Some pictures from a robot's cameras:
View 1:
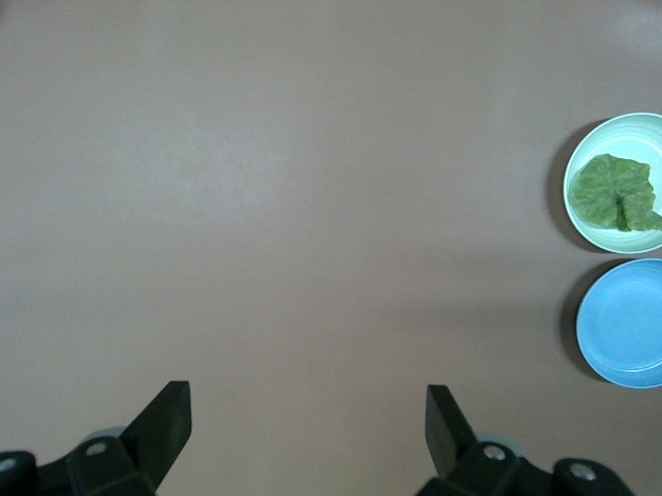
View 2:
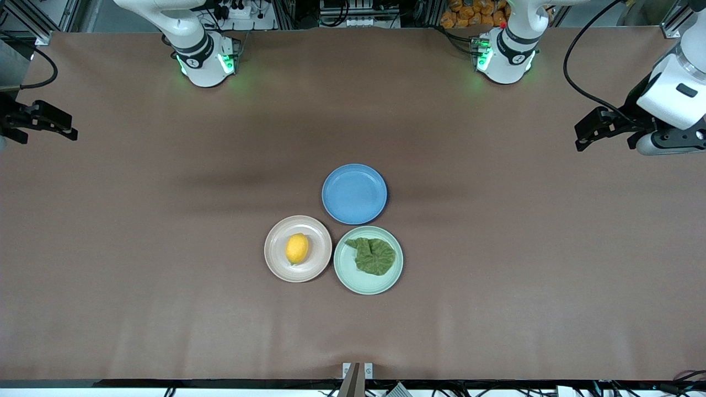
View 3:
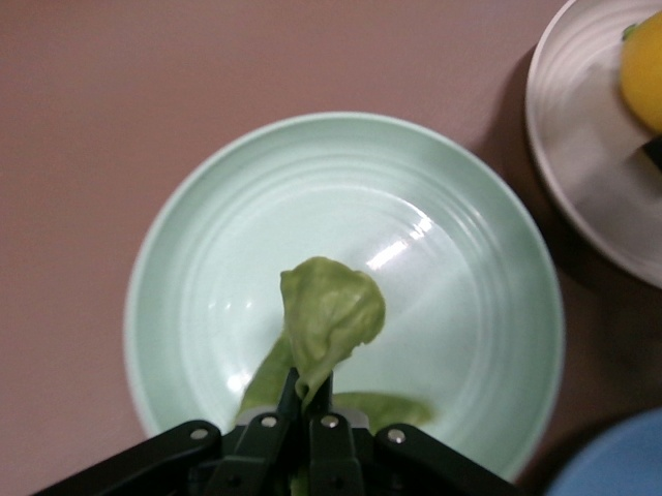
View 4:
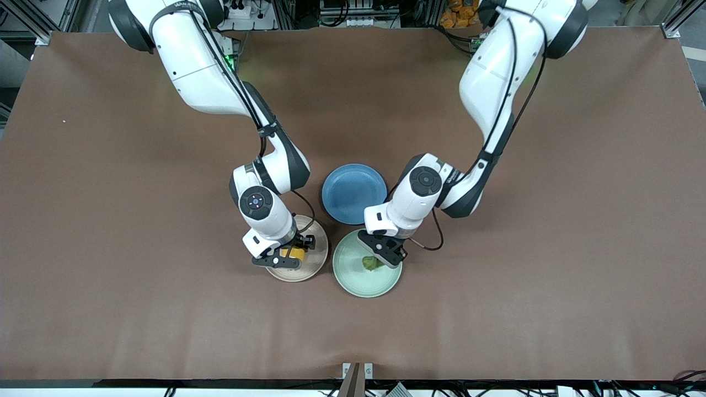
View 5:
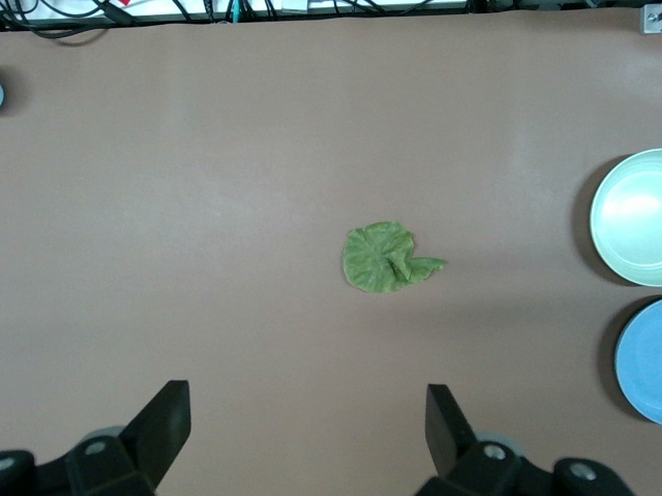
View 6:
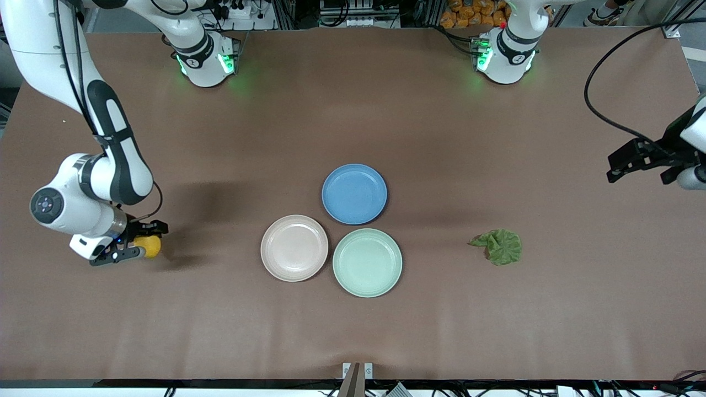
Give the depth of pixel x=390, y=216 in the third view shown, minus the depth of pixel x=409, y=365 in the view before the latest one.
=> -41.3 cm
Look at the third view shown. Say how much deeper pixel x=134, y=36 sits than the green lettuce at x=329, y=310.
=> about 6.3 cm
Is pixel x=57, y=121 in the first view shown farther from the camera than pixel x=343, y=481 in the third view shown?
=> yes
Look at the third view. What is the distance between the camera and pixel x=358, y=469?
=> about 9.2 cm
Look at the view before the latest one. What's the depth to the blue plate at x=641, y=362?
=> about 60.3 cm
